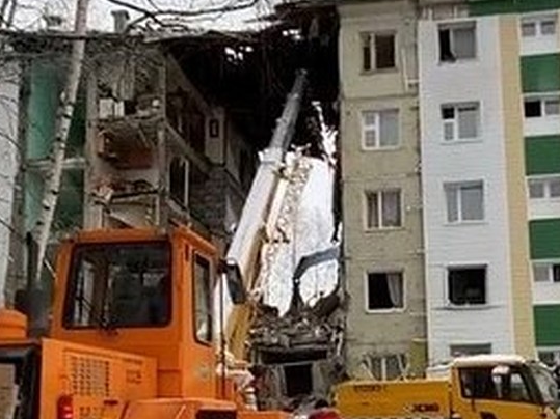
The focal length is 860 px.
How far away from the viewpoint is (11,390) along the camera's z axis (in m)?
5.52

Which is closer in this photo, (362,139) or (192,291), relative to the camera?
(192,291)

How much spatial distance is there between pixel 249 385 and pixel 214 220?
24.6 m

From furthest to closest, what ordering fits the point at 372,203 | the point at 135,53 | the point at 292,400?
the point at 372,203 > the point at 292,400 > the point at 135,53

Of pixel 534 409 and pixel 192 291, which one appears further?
pixel 534 409

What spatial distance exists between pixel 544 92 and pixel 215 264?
22.4 meters

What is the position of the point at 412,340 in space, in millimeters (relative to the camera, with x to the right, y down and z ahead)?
(4060, 4008, 26011)

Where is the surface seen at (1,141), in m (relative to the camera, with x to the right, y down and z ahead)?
(-9.54, -2.29, 30.06)

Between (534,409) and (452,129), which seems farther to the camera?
(452,129)

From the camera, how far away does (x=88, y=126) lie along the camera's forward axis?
29.4 m

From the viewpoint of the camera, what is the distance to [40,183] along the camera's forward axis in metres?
26.5

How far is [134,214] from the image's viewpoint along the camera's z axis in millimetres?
28813

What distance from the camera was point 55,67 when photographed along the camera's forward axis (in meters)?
16.1

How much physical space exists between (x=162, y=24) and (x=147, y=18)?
13 cm

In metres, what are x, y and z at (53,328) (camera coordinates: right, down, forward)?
(-1.91, 1.00, 7.23)

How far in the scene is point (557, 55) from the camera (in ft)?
91.8

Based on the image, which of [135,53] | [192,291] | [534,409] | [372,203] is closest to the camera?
[192,291]

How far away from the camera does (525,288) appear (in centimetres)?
2593

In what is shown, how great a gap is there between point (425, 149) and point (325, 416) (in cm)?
1858

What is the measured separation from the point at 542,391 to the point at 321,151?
38.5 feet

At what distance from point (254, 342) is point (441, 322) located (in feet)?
23.1

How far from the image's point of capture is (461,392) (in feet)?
50.7

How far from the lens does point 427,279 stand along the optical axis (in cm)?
2647
